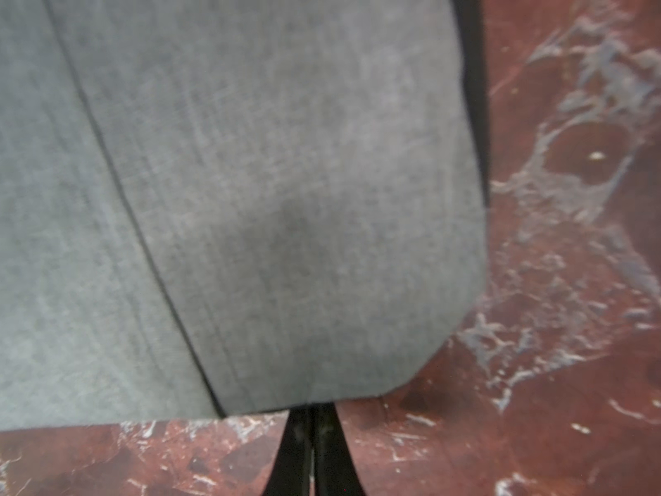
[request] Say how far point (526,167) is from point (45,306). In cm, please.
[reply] ~13.9 cm.
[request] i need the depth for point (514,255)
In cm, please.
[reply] ~8.9 cm.
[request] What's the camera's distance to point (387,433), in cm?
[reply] ~10.5 cm.
